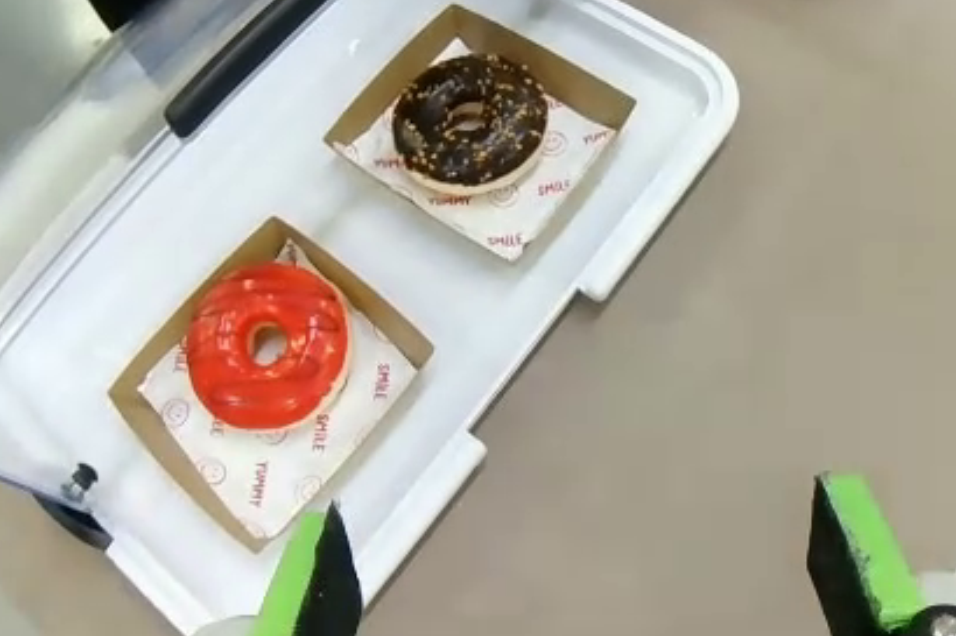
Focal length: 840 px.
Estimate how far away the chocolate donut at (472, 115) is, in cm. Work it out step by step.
True size ≈ 9.3 cm
Edge pixels: (392, 123), (546, 123)
Apparent size = 546 - 392 = 154 px
Distance from the camera = focal length × true size / apparent size = 840 × 9.3 / 154 = 50.7 cm
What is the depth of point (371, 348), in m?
0.461
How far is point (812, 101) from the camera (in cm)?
53.8
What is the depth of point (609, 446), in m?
0.448
